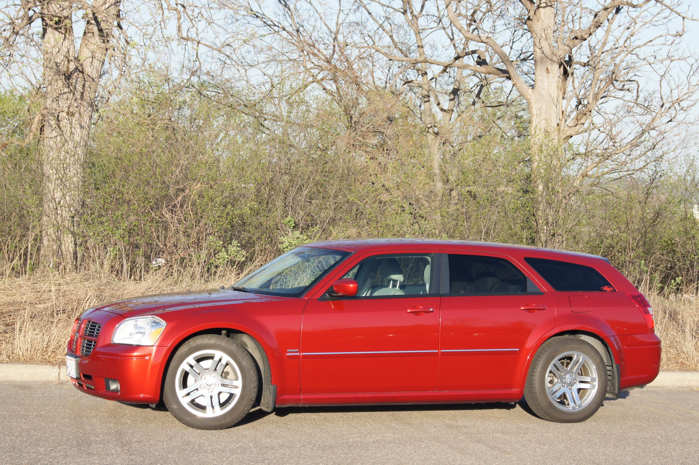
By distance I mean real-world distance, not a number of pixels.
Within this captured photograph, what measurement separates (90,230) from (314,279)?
8.45 meters

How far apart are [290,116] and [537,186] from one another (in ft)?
19.2

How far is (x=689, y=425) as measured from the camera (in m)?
6.29

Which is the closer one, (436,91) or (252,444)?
(252,444)

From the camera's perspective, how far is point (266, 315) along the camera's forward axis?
5520 mm

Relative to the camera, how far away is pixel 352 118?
60.0 feet

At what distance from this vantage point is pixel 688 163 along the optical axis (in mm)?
15109

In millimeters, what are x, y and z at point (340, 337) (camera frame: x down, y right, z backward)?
(843, -75, -5566)

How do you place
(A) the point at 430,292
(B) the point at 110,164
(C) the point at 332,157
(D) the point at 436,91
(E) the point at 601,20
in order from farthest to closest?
1. (D) the point at 436,91
2. (E) the point at 601,20
3. (C) the point at 332,157
4. (B) the point at 110,164
5. (A) the point at 430,292

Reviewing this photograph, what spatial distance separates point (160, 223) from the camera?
13.7 meters

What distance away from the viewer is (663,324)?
9945mm

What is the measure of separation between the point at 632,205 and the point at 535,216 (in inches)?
83.8

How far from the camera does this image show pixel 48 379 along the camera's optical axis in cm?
709

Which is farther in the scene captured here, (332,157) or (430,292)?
(332,157)

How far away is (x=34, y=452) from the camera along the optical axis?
468 cm

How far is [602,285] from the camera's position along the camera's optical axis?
6.42m

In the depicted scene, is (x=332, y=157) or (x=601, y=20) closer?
(x=332, y=157)

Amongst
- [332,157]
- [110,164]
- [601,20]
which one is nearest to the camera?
[110,164]

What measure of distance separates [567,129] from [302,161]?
8452 mm

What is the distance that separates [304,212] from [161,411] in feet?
32.5

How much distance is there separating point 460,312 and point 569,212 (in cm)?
982

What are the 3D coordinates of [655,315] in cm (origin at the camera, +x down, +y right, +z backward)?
(126, 462, -1053)

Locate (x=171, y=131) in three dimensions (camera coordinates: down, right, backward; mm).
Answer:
(-2116, -3709, -14531)
